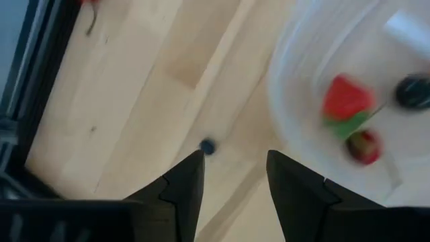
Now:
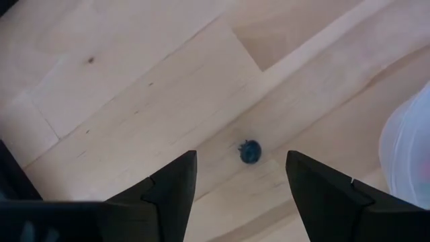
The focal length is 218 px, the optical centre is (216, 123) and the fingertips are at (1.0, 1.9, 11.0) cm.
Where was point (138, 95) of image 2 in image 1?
[128, 137]
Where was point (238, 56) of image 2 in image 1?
[175, 87]
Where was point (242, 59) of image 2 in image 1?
[178, 87]
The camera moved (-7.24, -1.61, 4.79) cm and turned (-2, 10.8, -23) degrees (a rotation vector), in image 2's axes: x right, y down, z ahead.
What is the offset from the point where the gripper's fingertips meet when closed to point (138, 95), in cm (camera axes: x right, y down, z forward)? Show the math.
In image 1: (128, 137)
Lens distortion: small
Corrected for the turn = (128, 137) rotated by (2, -10.8, 23) degrees = (80, 83)
Shift in x = 80 - 138 = -58 px
Pixels from centre = 80 - 216 = -136 px
Depth = (focal length * move right - pixels from centre * move ahead) / shift = (218 * (-7.24) - (-136) * 4.79) / (-58) = (-1578.32 - (-651.44)) / (-58) = -926.88 / (-58) = 16.0 cm
Right of the camera = (x - centre x) * depth / focal length = (138 - 216) * 16.0 / 218 = -5.7 cm
Down from the camera = (y - centre y) * depth / focal length = (95 - 123) * 16.0 / 218 = -2.1 cm
Offset = (right, down, depth) - fingertips = (-5.7, -2.1, 16.0) - (1.0, 1.9, 11.0) = (-6.7, -4.0, 5.0) cm
Would closing now pinch that exact spot? no
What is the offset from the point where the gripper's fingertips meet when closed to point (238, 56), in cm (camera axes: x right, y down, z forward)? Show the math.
In image 1: (175, 87)
Lens distortion: small
Corrected for the turn = (175, 87) rotated by (2, -10.8, 23) degrees = (151, 55)
Shift in x = 151 - 238 = -87 px
Pixels from centre = 151 - 216 = -65 px
Depth = (focal length * move right - pixels from centre * move ahead) / shift = (218 * (-7.24) - (-65) * 4.79) / (-87) = (-1578.32 - (-311.35)) / (-87) = -1266.97 / (-87) = 14.6 cm
Right of the camera = (x - centre x) * depth / focal length = (238 - 216) * 14.6 / 218 = 1.5 cm
Down from the camera = (y - centre y) * depth / focal length = (56 - 123) * 14.6 / 218 = -4.5 cm
Offset = (right, down, depth) - fingertips = (1.5, -4.5, 14.6) - (1.0, 1.9, 11.0) = (0.5, -6.4, 3.6) cm
Would closing now pinch that exact spot? no
